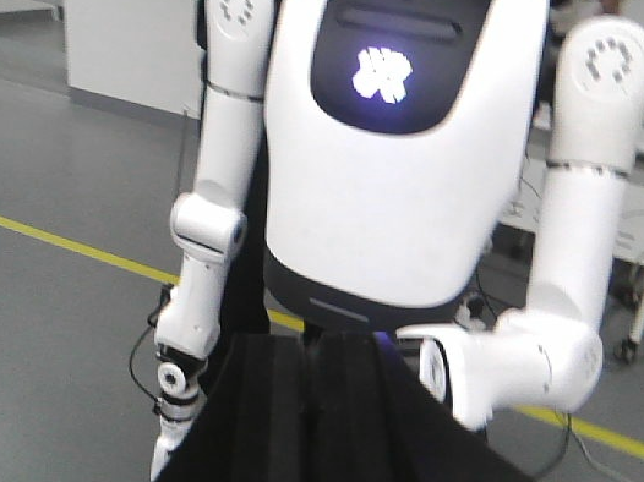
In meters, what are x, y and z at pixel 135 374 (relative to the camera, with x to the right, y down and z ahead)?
(-0.534, 0.384, 1.737)

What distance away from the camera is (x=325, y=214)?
68.4 centimetres

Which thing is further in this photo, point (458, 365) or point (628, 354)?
point (628, 354)

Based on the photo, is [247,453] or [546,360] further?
[546,360]

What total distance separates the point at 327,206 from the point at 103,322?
1.47m

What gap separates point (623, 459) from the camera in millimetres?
1724

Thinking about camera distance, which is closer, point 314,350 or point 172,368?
point 314,350

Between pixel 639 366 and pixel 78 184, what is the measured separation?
2.43 meters

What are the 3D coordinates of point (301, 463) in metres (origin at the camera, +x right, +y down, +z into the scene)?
(-0.003, 0.031, 0.086)

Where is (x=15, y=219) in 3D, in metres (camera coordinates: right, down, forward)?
(-1.253, -0.088, 2.449)

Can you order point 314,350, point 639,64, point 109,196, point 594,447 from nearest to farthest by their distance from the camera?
1. point 314,350
2. point 639,64
3. point 594,447
4. point 109,196

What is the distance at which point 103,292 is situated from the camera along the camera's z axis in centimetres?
207.5

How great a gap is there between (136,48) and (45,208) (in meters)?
1.42

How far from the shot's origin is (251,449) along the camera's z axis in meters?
0.09

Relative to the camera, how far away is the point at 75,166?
299.7cm

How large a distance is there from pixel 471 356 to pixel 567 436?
1.43 meters

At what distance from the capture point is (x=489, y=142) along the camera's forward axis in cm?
62.5

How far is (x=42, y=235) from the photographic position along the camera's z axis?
2360mm

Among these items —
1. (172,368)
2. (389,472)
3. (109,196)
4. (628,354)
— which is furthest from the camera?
(109,196)

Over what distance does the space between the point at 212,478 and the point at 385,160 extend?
57.2cm

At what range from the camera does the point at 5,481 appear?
1.38 meters

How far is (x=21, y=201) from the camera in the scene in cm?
259.4

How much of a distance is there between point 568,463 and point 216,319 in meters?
1.22
